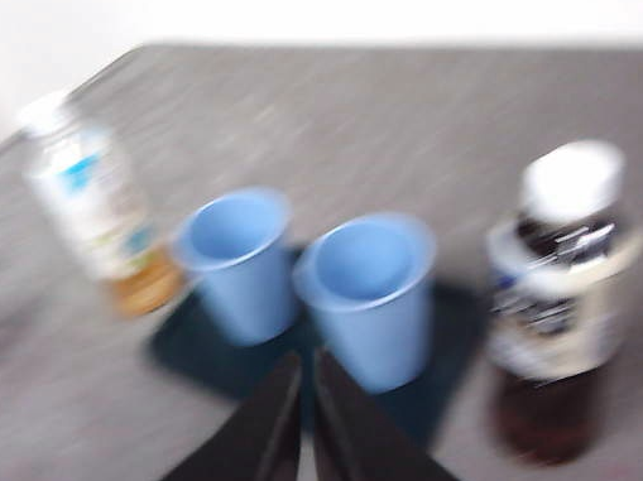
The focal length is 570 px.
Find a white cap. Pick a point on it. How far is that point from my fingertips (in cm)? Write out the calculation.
Where the fingertips would meet: pixel (309, 369), depth ≈ 12.3 cm
White cap: pixel (48, 114), depth ≈ 42.4 cm
Ahead = object depth - fingertip depth = 42.4 - 12.3 = 30.1 cm
Right of the fingertips ≈ -19.1 cm
Down from the fingertips ≈ -11.8 cm
Distance = √(ahead² + right² + down²) = √(30.1² + (-19.1)² + (-11.8)²) = 37.6 cm
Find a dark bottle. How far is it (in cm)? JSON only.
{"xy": [560, 256], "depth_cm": 25.4}
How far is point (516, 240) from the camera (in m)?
0.268
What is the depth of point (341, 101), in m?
0.739
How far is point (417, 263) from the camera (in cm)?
37.5
